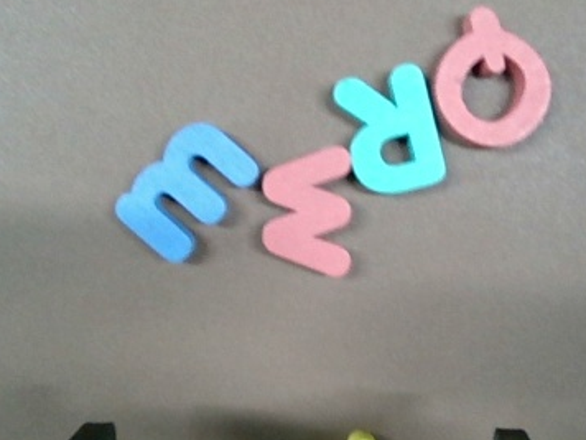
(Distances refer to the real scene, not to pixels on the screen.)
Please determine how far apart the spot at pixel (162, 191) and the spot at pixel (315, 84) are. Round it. 2 inches.
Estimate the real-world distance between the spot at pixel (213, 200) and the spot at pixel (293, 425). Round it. 3 inches.
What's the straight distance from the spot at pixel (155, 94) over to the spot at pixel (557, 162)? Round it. 5 inches.
